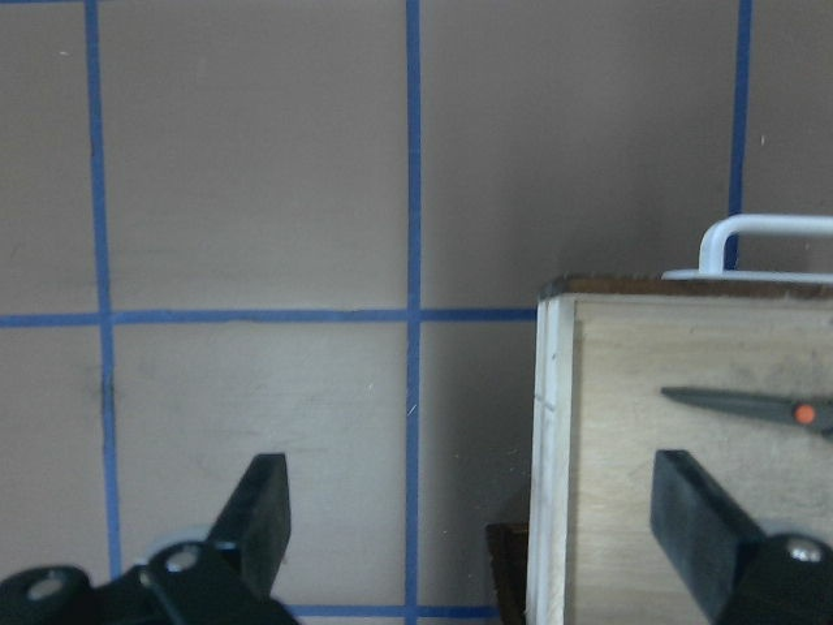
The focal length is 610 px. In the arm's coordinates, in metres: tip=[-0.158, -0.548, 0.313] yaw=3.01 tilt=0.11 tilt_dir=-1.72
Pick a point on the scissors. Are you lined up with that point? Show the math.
Scissors: pixel (805, 413)
Going straight down, the gripper lands at: (451, 323)
Gap right in the image ≈ 0.199 m
Gap up in the image ≈ -0.039 m
Image right, in the arm's axes = (cos(yaw), sin(yaw)) = (cos(3.01), sin(3.01)) = (-0.991, 0.131)
Image up, in the arm's axes = (-sin(yaw), cos(yaw)) = (-0.131, -0.991)
Move = gap right × image right + gap up × image up = 0.199 × (-0.991, 0.131) + (-0.039) × (-0.131, -0.991) = (-0.192, 0.065) m
Goal = tip + move = (-0.158, -0.548) + (-0.192, 0.065) = (-0.350, -0.483) m
Length of the move = √((-0.192)² + 0.065²) = 0.203 m
Lined up (within 0.02 m)? 0.203 ≥ 0.02, so no
